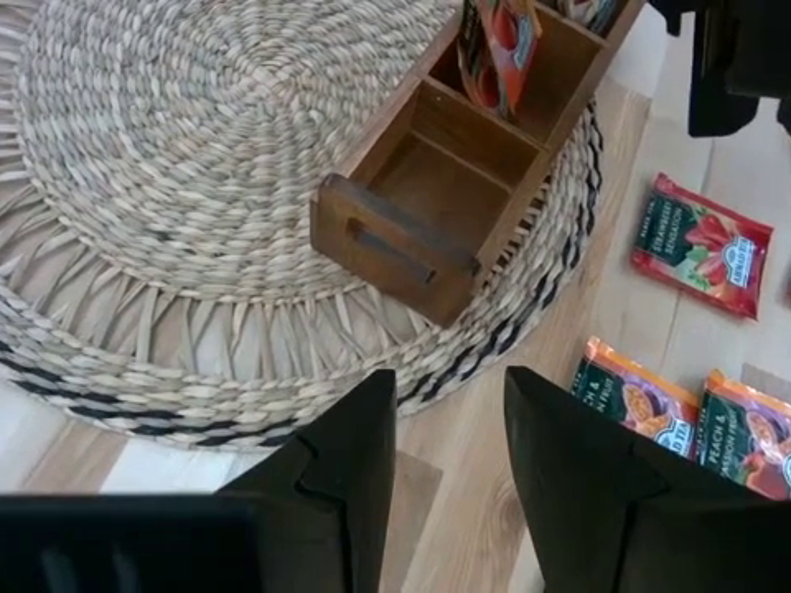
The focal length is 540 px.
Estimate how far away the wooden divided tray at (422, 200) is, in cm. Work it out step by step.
Physical span ≈ 7.7 cm
Edge pixels: (404, 78), (549, 169)
Span in pixels = √((549 - 404)² + (169 - 78)²) = 171 px
Distance from the camera = focal length × physical span / span in pixels = 540 × 7.7 / 171 = 24.3 cm
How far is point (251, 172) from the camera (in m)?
0.269
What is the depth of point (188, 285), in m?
0.246
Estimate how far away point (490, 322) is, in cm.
26.3
